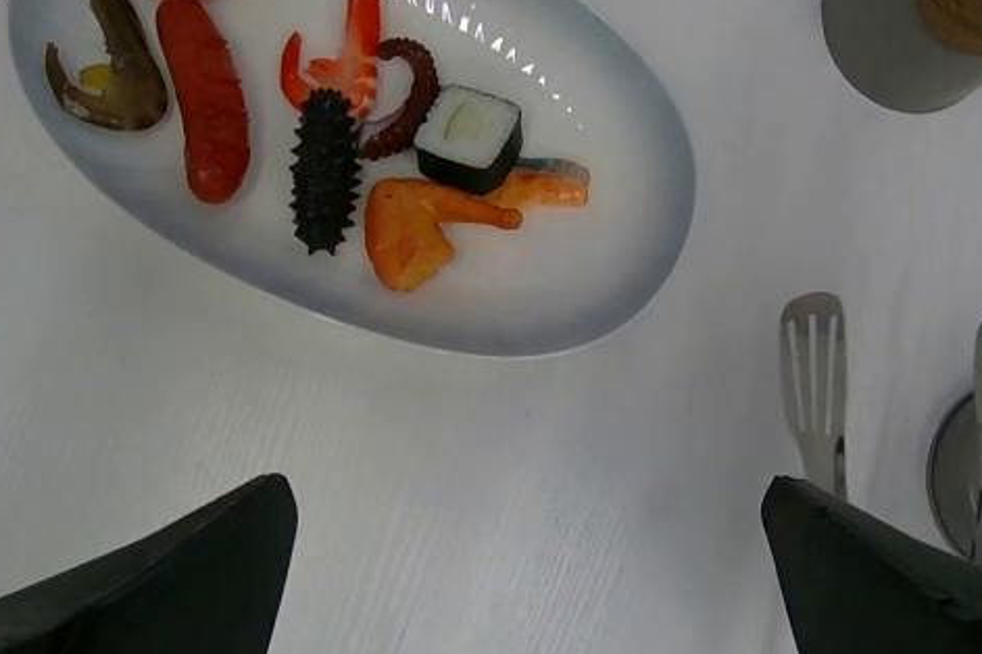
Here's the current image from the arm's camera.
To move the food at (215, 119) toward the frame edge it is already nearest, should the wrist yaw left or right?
Right.
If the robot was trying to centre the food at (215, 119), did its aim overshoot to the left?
No.
